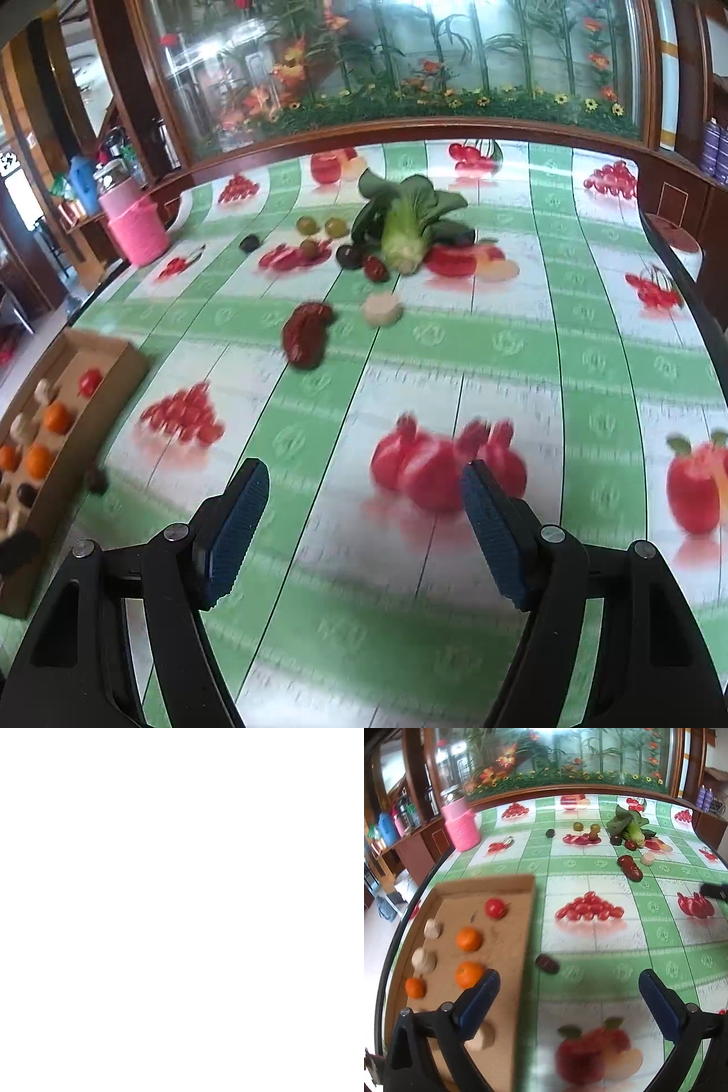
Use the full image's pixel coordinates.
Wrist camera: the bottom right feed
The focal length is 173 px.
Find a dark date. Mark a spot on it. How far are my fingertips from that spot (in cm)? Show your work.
Where the fingertips would meet: at (568, 966), depth ≈ 13.1 cm
Dark date: at (546, 964), depth ≈ 18.1 cm
Ahead = object depth - fingertip depth = 18.1 - 13.1 = 5.0 cm
Right of the fingertips ≈ -2.3 cm
Down from the fingertips ≈ 1.2 cm
Total distance = √(ahead² + right² + down²) = √(5.0² + (-2.3)² + 1.2²) = 5.6 cm
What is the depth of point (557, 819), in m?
0.436
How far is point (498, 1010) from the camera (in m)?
0.157
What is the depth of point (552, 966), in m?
0.181
